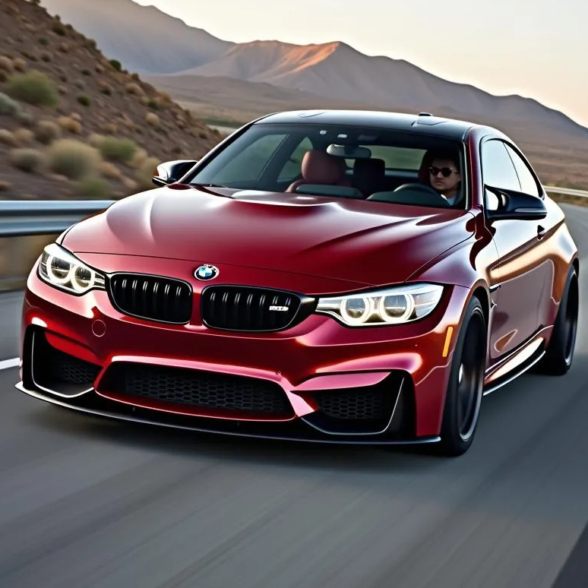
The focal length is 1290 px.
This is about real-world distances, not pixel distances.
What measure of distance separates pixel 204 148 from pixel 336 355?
3710 cm

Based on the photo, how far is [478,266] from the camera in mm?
5827

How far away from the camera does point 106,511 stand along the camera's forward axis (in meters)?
4.54

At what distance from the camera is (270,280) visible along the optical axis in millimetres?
5062

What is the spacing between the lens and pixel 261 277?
16.6 ft

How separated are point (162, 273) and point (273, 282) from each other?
1.48 ft

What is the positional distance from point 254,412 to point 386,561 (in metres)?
1.01

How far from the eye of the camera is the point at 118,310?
518cm

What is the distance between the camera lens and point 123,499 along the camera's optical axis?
15.4ft

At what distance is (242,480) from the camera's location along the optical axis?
5049 millimetres

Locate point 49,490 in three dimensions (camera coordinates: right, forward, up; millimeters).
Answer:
(-893, 4742, -716)

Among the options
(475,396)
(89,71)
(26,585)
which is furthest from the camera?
(89,71)

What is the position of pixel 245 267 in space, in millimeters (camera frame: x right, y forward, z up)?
(-192, 5129, 107)

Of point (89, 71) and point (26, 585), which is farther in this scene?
point (89, 71)

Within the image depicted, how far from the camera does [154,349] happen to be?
16.6 ft

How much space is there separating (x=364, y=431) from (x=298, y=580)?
1240 mm

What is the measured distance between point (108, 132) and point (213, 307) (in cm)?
2910

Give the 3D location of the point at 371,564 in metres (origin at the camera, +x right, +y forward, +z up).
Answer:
(0.25, 4.24, -0.88)

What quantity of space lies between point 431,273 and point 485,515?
3.37ft

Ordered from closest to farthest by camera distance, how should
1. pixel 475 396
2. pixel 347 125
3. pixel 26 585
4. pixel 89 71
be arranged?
pixel 26 585 < pixel 475 396 < pixel 347 125 < pixel 89 71

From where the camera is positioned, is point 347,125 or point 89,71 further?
point 89,71

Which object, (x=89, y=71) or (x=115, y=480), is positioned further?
(x=89, y=71)

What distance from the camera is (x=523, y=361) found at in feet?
23.9
